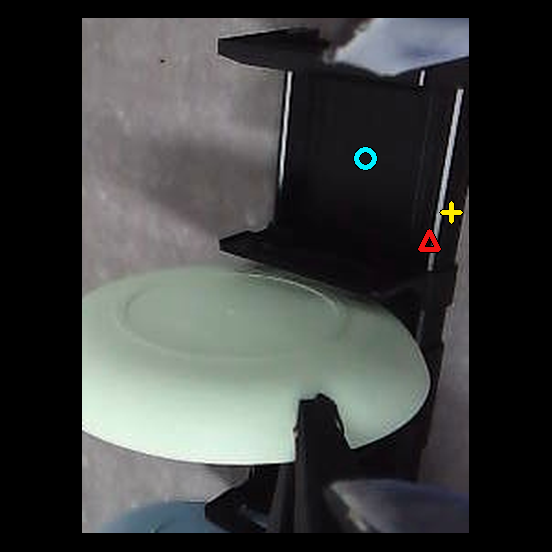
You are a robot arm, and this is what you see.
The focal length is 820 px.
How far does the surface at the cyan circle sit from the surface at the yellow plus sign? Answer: roughly 6.0 cm
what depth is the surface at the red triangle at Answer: roughly 46.3 cm
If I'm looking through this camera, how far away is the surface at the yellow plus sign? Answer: roughly 46.1 cm
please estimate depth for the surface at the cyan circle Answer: roughly 48.5 cm
